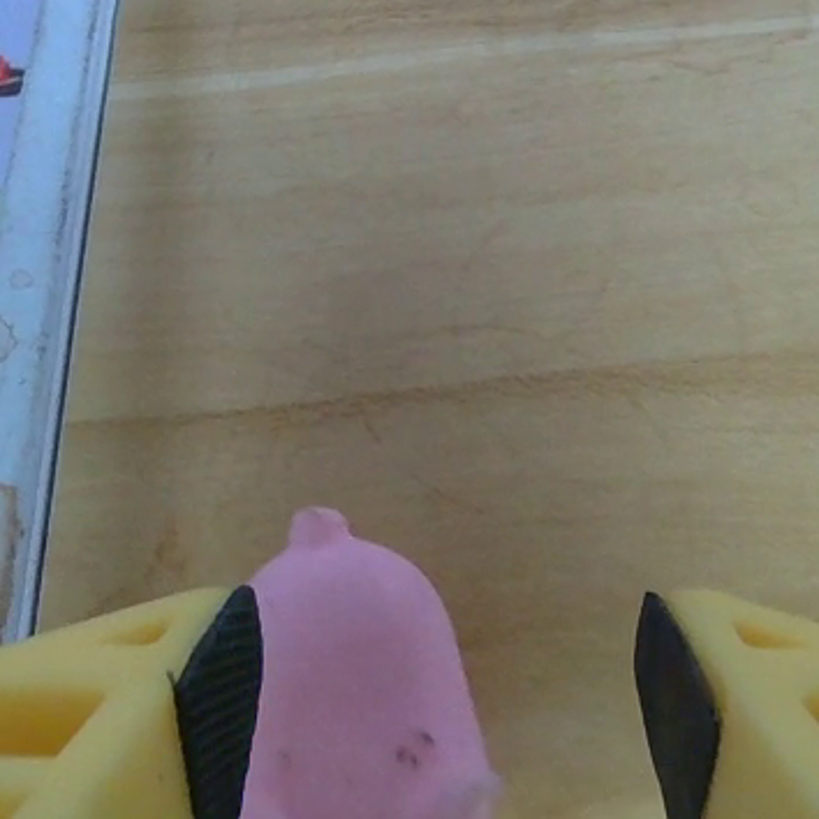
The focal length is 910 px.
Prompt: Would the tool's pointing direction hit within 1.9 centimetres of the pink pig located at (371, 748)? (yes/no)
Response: no

